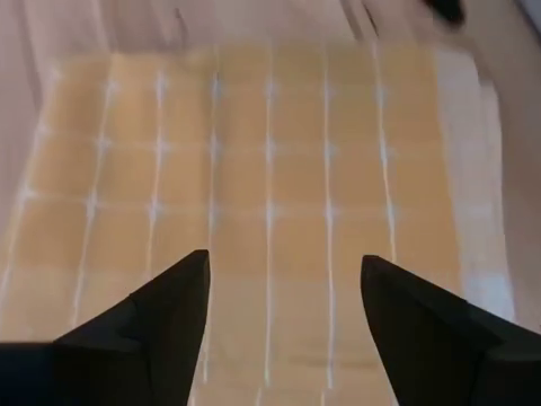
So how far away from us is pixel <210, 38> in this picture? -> Around 10.2 in.
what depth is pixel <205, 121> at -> Around 9.6 in.
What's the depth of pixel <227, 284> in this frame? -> Around 8.6 in.
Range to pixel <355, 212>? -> Around 9.3 in.
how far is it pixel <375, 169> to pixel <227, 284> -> Around 4.8 in.
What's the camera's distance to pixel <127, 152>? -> Around 9.1 in.
